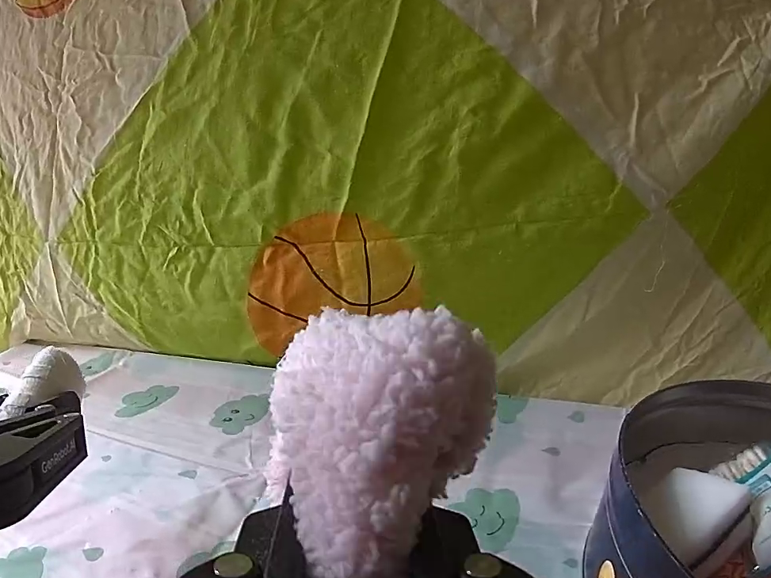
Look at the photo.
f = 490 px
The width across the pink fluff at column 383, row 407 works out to 4 cm.
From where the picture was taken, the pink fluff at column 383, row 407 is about 9 cm away.
